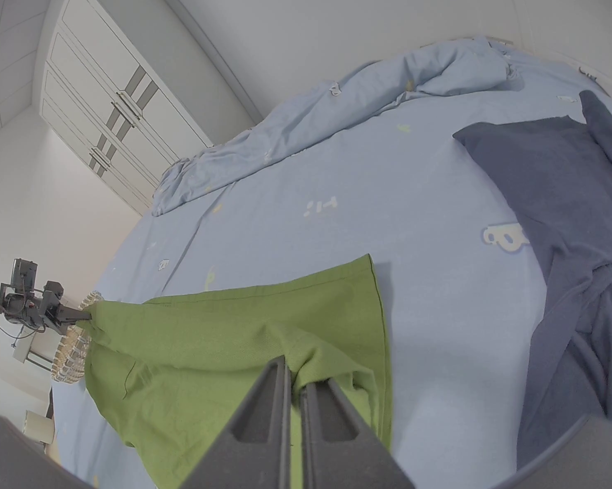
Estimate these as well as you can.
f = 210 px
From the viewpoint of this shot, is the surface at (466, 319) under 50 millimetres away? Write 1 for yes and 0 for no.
0
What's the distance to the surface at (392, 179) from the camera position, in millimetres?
270 millimetres.
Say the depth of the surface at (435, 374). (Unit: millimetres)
122 millimetres.
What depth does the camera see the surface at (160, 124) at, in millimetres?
1046 millimetres.
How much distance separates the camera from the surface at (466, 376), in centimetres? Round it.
11 centimetres.
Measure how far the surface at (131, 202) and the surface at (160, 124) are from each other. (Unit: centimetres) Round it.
124 centimetres.
